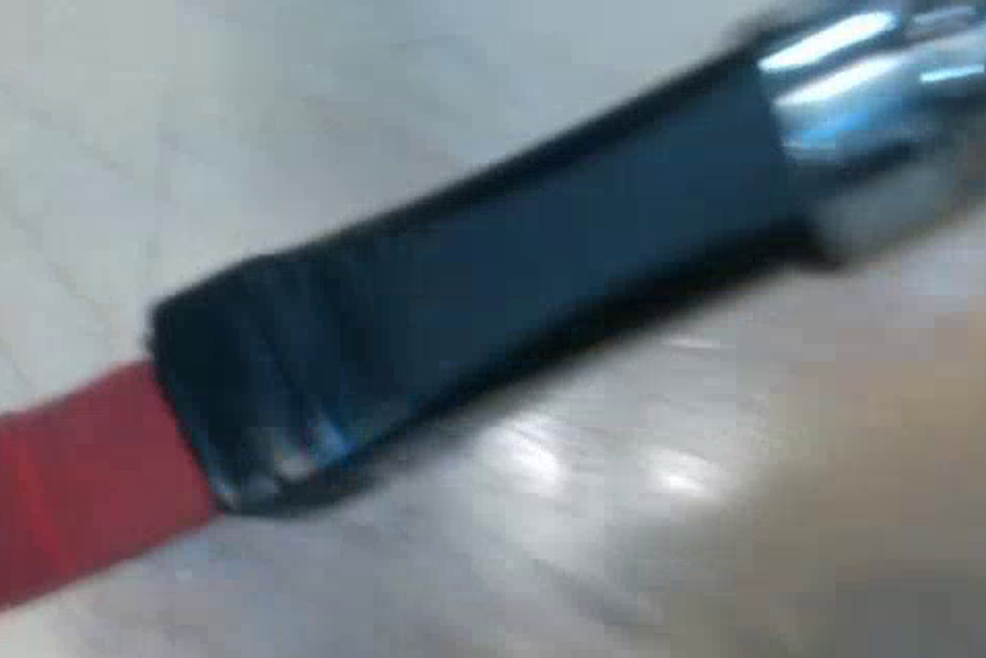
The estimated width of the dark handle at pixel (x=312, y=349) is 1.9 cm.
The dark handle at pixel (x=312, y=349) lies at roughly 12.9 cm from the camera.
